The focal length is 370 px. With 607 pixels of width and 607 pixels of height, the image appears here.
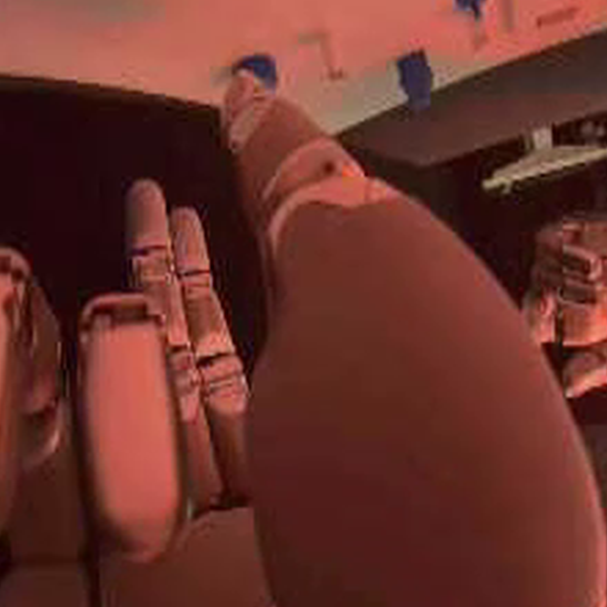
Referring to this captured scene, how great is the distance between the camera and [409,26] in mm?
174

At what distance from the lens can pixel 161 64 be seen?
0.503ft

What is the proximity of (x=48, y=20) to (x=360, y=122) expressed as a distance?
0.895ft

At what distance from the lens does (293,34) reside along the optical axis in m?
0.160

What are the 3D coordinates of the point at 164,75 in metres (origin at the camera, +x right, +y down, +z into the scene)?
(-0.069, -0.090, 0.163)

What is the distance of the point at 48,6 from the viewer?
9.2 centimetres

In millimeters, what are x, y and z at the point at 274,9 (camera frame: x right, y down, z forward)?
(-12, -99, 138)

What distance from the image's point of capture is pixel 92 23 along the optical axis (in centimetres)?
11.0

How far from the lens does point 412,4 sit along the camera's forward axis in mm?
153

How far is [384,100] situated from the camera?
281 millimetres

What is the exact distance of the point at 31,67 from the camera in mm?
117

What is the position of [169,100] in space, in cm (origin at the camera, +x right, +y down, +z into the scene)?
(-7.5, -9.1, 18.8)

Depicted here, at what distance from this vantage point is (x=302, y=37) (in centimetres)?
16.4
